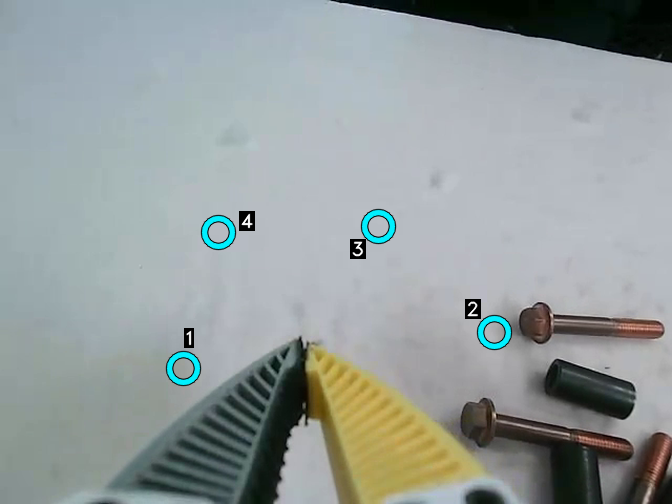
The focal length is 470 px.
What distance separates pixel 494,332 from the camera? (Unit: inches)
Approximately 9.8 in.
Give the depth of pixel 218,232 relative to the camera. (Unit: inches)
Somewhere near 10.9 in.
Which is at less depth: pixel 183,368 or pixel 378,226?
Pixel 183,368 is closer.
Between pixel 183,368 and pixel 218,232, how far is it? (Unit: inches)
Roughly 3.3 in.
